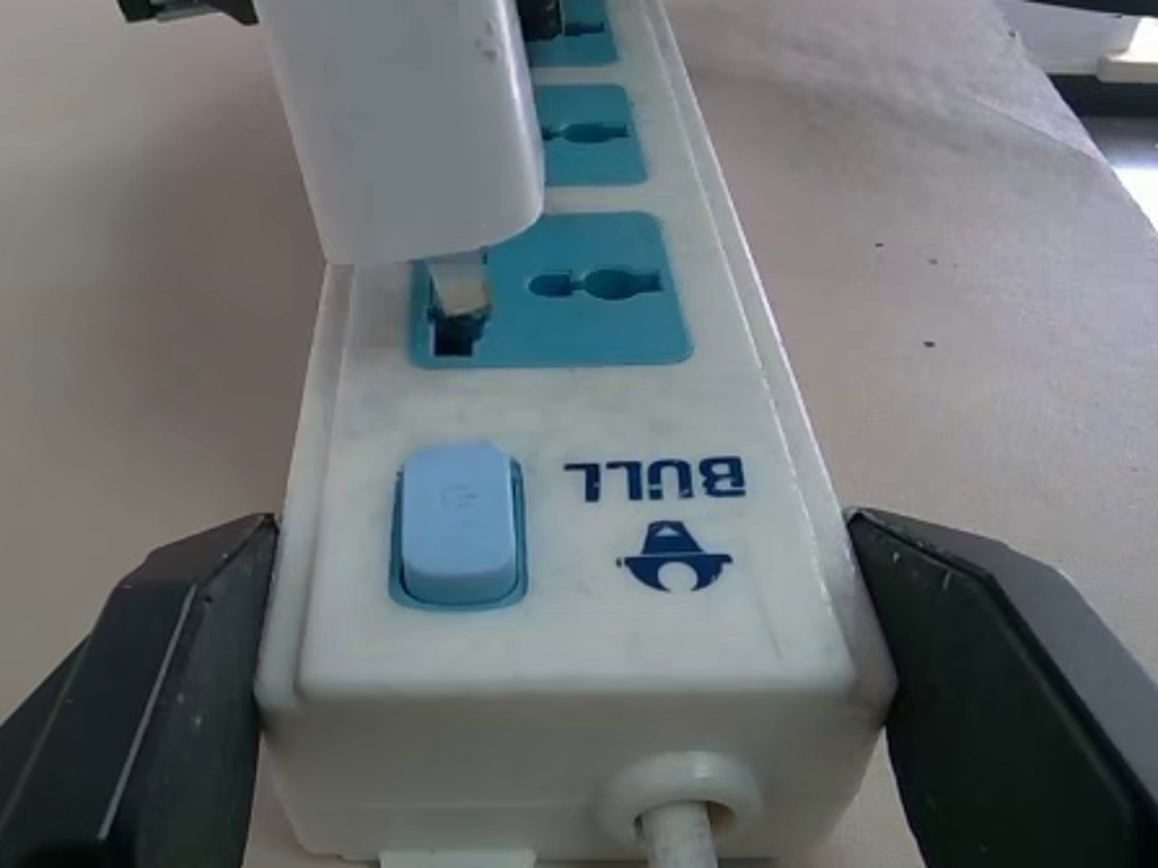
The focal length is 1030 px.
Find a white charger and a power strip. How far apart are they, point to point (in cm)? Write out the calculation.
White charger: pixel (400, 45), depth ~ 9.4 cm
Power strip: pixel (560, 537), depth ~ 10.0 cm
Difference across the image ~ 4.8 cm
Depth difference = 10.0 - 9.4 = 0.6 cm
Distance = sqrt(difference across the image**2 + depth difference**2) = sqrt(4.8**2 + 0.6**2) = 4.8 cm
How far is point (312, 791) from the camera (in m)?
0.098
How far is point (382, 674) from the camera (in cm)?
8.9
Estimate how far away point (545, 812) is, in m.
0.100
